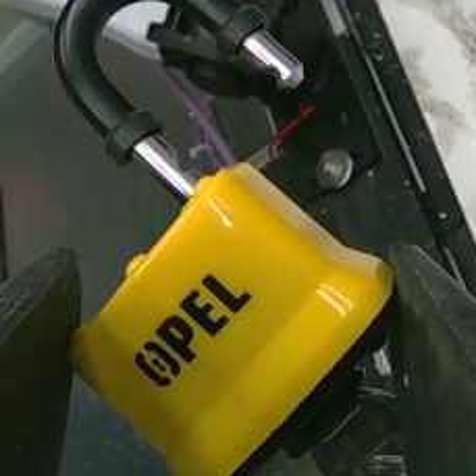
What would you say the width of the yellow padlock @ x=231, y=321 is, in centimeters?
The yellow padlock @ x=231, y=321 is approximately 4.3 cm in width.
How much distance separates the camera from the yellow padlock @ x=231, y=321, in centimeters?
Relative to the camera, the yellow padlock @ x=231, y=321 sits at a depth of 12.5 cm.
